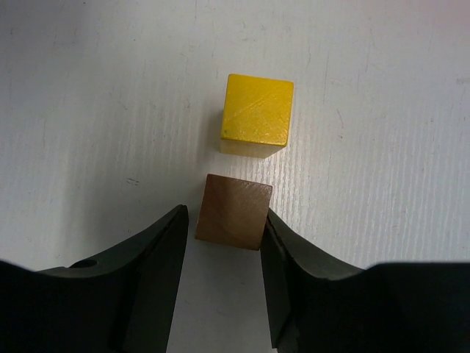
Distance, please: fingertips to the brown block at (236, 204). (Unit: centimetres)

4.7

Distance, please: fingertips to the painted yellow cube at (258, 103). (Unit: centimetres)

6.5

